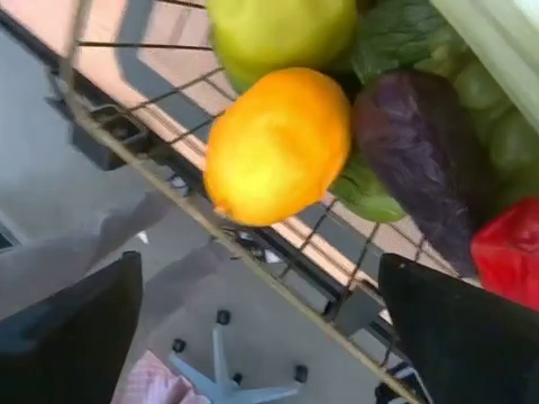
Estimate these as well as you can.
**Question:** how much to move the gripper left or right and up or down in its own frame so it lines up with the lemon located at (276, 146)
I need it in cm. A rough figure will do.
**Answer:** To center the lemon located at (276, 146) on the tool axis, the gripper moves 1 centimeter to the right and 3 centimeters up.

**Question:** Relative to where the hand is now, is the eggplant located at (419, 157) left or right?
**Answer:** To reach the eggplant located at (419, 157), the hand has to go right.

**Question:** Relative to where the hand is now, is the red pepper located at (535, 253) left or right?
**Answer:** To reach the red pepper located at (535, 253), the hand has to go right.

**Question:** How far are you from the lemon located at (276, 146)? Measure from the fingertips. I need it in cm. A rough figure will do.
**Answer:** The separation between the fingertips and the lemon located at (276, 146) measures 5 centimeters.

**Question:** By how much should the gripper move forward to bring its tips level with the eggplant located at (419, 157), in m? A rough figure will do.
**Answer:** Looking down the gripper's axis, the fingertips are behind the eggplant located at (419, 157) by 0.03 meters.

